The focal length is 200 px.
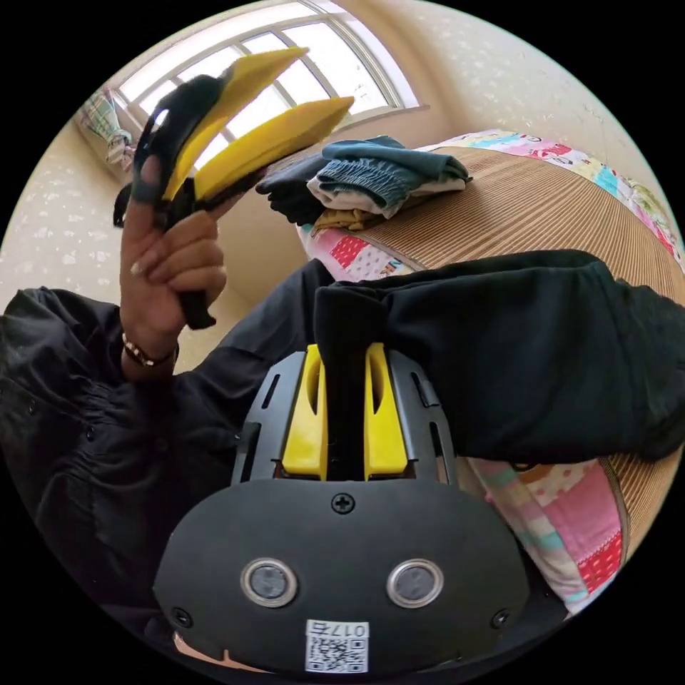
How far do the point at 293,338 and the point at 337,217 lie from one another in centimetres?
33.3

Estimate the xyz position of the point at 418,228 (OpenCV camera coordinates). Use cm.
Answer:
(14.0, -21.7, 30.7)

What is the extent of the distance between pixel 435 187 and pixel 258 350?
1.542ft

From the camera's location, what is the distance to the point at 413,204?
0.35m

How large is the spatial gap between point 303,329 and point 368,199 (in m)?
0.26

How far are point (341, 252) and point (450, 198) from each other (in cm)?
27.6

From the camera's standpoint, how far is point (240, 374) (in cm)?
27.4

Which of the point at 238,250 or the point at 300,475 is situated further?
the point at 238,250

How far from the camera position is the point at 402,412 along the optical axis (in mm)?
75

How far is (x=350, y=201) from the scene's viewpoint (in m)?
0.34

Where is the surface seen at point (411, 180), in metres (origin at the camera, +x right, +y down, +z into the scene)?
(0.122, -0.292, 0.260)

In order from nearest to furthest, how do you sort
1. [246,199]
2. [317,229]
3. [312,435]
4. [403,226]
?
1. [312,435]
2. [403,226]
3. [317,229]
4. [246,199]

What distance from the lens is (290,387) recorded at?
0.285ft

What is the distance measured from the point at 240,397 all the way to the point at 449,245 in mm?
372

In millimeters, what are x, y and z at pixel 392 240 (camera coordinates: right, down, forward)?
(91, -193, 318)

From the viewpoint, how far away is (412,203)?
1.158ft

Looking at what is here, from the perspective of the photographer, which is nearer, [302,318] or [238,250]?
[302,318]

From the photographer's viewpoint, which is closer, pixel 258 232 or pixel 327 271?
pixel 327 271

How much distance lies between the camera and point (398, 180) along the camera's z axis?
256 millimetres

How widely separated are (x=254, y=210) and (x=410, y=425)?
1.52m

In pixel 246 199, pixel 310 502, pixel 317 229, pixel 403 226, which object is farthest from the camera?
pixel 246 199

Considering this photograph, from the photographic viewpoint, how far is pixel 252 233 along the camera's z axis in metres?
1.19

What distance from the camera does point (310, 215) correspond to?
1.772 ft
